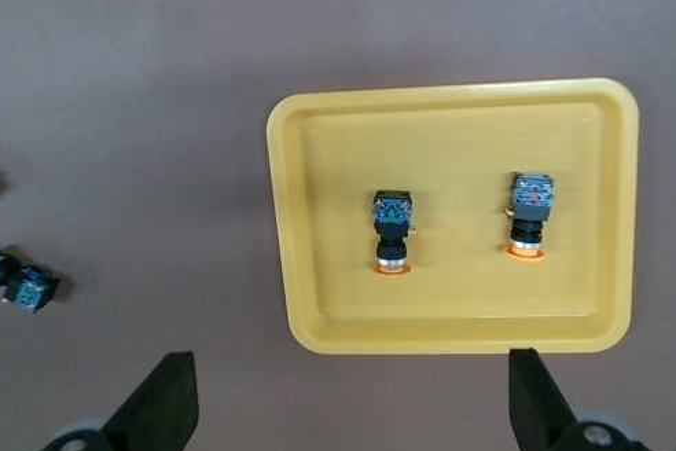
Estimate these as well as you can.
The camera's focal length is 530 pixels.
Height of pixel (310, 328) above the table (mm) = 21
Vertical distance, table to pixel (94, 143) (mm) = 0
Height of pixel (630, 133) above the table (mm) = 20
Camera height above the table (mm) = 500
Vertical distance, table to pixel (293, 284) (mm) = 23
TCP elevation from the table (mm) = 356
